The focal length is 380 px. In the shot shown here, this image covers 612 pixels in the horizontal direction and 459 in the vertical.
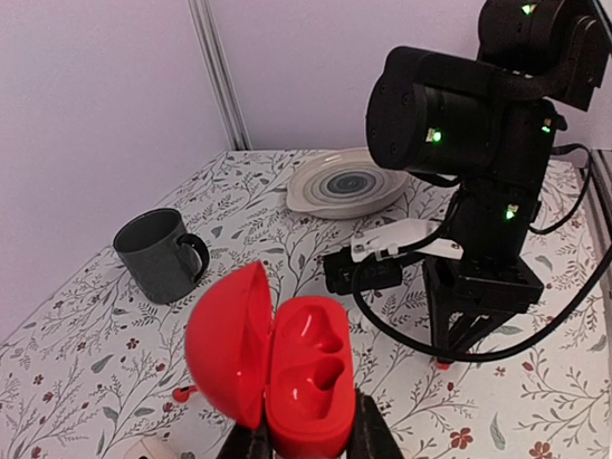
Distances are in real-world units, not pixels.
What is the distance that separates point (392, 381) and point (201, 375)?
0.258 m

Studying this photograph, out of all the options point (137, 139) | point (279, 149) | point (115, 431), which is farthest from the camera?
point (279, 149)

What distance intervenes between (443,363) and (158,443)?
24.9 cm

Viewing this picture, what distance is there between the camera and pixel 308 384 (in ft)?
0.286

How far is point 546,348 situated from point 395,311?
0.493 ft

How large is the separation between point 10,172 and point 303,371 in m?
0.553

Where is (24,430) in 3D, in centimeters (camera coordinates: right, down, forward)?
(-31.1, 22.4, 30.1)

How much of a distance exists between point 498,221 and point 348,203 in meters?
0.308

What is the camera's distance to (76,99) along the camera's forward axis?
0.506 metres

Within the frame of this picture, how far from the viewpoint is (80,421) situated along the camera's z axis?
309mm

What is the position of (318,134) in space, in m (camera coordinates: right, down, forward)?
(0.026, -0.194, 0.764)

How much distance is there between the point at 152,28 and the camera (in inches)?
23.89

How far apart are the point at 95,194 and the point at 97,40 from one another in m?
0.260

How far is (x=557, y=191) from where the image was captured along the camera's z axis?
454mm

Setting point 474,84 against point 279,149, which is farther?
point 279,149

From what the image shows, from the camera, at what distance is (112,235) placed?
0.605 metres

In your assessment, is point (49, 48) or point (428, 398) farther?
point (49, 48)

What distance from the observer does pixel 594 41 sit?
150mm

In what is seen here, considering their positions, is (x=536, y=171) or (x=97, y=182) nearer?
(x=536, y=171)

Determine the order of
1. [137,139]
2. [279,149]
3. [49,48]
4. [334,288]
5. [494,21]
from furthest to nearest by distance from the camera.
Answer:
[279,149], [137,139], [49,48], [334,288], [494,21]

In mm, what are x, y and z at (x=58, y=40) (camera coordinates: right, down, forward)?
(-383, -288, 452)

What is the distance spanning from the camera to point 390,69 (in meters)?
0.195

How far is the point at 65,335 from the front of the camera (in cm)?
42.2
